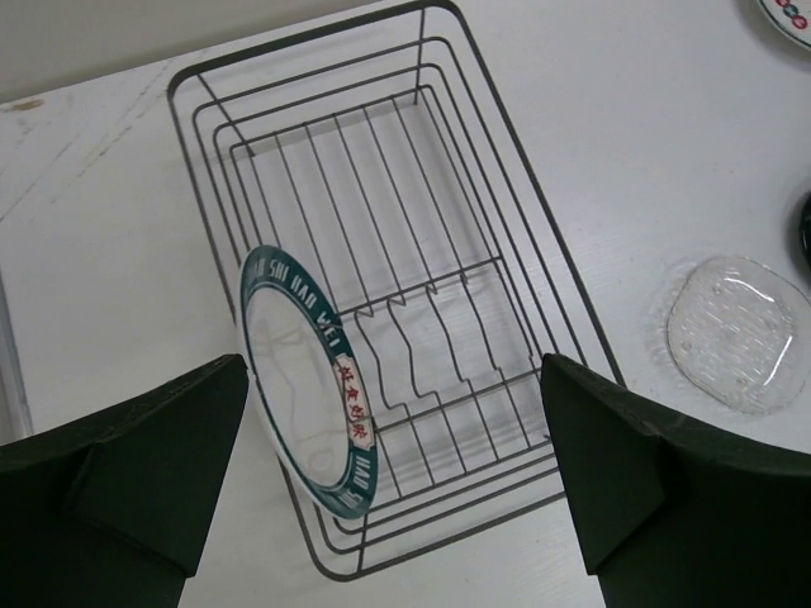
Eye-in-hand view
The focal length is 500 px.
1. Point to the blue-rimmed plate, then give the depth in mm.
(298, 380), 456 millimeters
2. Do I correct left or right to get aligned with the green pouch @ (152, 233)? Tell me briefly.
I can't spot any green pouch.
